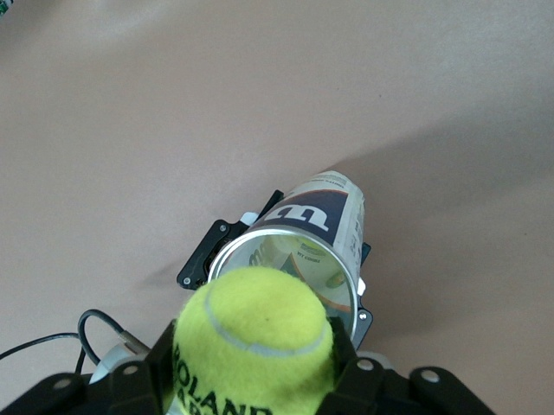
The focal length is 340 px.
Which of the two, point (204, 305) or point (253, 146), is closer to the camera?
point (204, 305)

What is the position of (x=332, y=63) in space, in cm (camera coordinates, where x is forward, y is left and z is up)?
(32.1, -5.2, 14.0)

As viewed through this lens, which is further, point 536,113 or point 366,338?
point 366,338

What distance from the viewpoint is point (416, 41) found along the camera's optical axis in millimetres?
298

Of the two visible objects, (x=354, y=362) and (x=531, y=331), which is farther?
(x=531, y=331)

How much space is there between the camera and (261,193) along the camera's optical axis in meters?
0.37

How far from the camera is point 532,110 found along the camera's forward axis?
0.29 meters

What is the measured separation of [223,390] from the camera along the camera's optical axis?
0.348ft

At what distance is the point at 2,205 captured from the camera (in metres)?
0.48

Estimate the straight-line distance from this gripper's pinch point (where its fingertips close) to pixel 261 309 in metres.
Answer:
0.05

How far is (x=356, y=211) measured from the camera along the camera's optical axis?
22.1 centimetres

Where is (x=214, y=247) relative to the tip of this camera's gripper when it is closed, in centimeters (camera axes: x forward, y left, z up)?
(6.6, 3.4, 3.3)

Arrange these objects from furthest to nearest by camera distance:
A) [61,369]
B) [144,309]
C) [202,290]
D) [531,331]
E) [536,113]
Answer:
[61,369], [144,309], [531,331], [536,113], [202,290]

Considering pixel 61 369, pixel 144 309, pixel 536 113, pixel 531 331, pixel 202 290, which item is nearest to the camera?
pixel 202 290

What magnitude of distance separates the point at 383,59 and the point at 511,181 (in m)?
0.16

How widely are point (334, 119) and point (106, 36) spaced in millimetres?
272

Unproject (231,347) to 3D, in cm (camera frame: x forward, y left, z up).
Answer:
(11.2, 1.6, -4.6)

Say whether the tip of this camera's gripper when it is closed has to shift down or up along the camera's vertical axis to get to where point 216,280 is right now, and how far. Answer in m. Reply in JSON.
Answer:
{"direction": "up", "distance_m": 0.030}

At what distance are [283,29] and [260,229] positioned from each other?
250 mm

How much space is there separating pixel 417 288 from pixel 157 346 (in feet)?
0.98

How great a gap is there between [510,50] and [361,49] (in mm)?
123

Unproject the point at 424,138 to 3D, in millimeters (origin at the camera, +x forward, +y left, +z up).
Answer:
(316, -138, 66)

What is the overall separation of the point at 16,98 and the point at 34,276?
0.845ft

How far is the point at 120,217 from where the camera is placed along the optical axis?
42.8 centimetres

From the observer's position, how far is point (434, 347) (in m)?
0.36

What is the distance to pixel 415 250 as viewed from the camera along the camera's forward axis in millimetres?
344

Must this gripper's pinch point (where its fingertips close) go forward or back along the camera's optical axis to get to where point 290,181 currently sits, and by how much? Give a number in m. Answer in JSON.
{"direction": "forward", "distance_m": 0.196}
